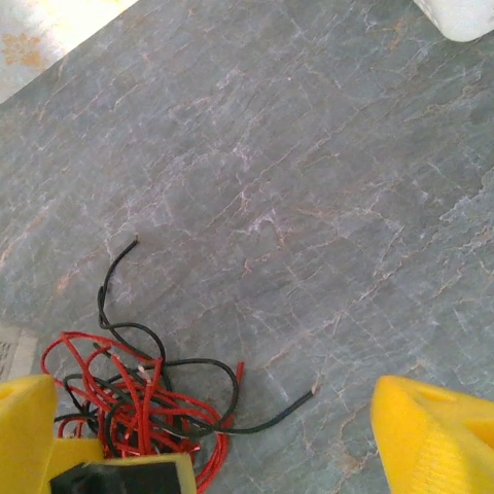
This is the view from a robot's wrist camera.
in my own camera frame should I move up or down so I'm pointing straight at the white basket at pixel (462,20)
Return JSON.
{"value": "up"}

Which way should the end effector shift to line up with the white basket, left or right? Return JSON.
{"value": "right"}

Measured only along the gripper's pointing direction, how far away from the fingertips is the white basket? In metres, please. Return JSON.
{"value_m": 0.212}

